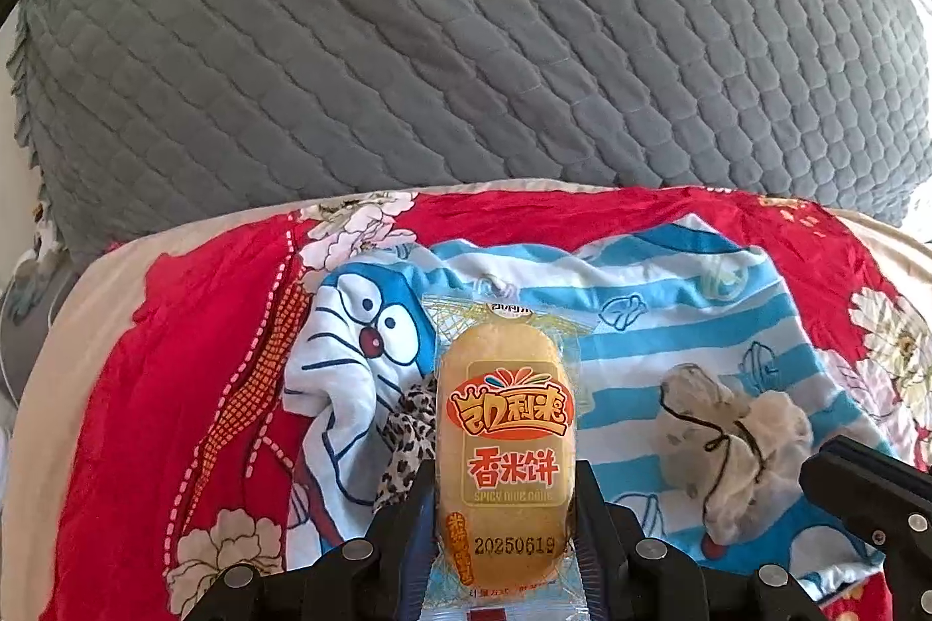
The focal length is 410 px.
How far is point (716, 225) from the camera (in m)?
0.337
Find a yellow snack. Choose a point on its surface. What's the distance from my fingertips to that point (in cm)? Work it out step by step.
Where the fingertips would meet: pixel (509, 472), depth: about 13.1 cm
Yellow snack: pixel (506, 400), depth: about 11.3 cm
Forward = object depth - fingertip depth = 11.3 - 13.1 = -1.8 cm
Right of the fingertips: about -0.1 cm
Down from the fingertips: about -2.5 cm
Straight-line distance = sqrt(forward^2 + right^2 + down^2) = sqrt((-1.8)^2 + (-0.1)^2 + (-2.5)^2) = 3.1 cm
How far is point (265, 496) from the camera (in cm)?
19.4
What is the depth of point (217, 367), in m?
0.230
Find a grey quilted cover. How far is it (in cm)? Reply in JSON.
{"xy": [435, 80], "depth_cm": 33.5}
